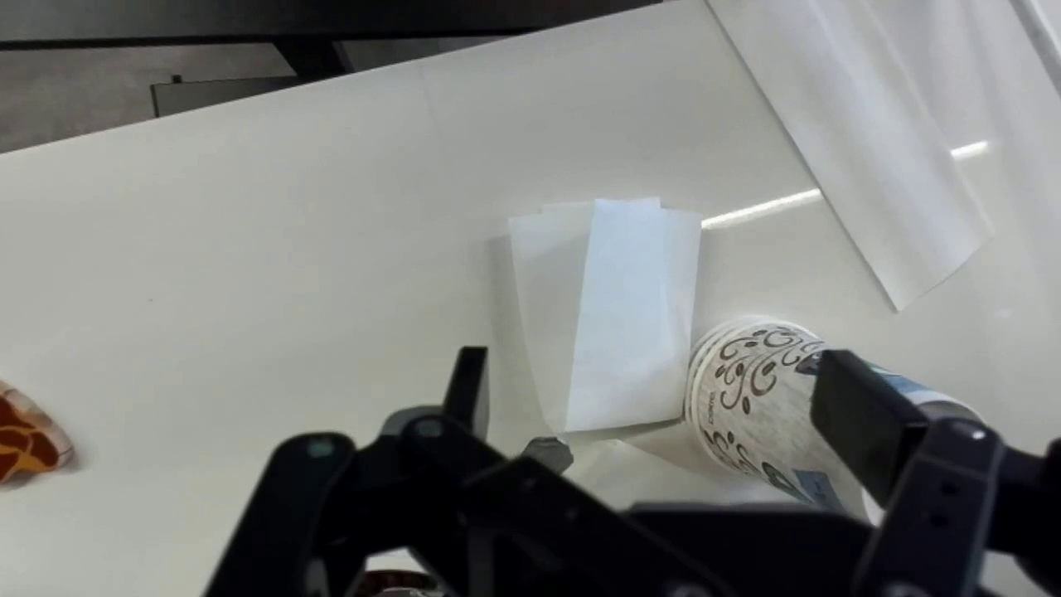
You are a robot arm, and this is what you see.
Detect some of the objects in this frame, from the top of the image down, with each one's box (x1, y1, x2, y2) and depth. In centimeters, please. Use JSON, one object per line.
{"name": "white paper strip", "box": [708, 0, 993, 309], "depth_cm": 34.4}
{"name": "white paper sheet", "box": [510, 200, 700, 433], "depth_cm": 28.8}
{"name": "white paper strip", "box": [565, 201, 683, 430], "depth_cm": 30.1}
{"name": "patterned paper cup", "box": [685, 316, 979, 519], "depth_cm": 29.0}
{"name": "giraffe print object", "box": [0, 381, 73, 483], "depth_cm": 28.2}

